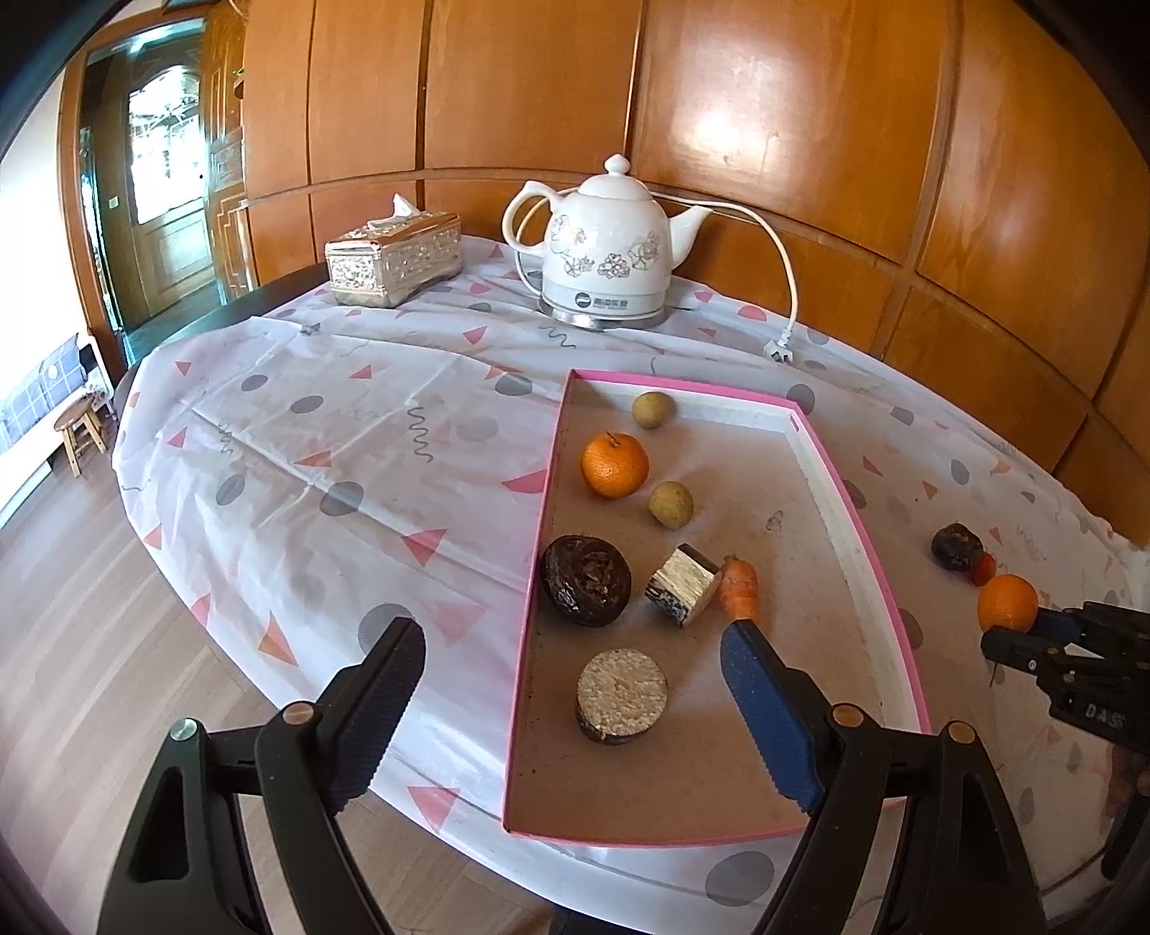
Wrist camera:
Q1. If something struck the silver tissue box at [377, 264] on its left as seen in the photo, would the silver tissue box at [377, 264] move toward the middle or the edge of the frame?
A1. the middle

Q2. A curtain is raised over the photo from its bottom edge. Which of the kettle or the tan fruit at [673, 504] gets covered first?
A2. the tan fruit

Q3. When painting this scene from back to front, would the tan fruit at [673, 504] be painted after the kettle?
A3. yes

Q4. Poking the shallow pink-rimmed cardboard tray at [773, 501] so it moves away from the image's vertical centre line: right or left side?
A4. left

Q5. Should the camera pan left to bring the silver tissue box at [377, 264] to the centre of the shot?
A5. yes

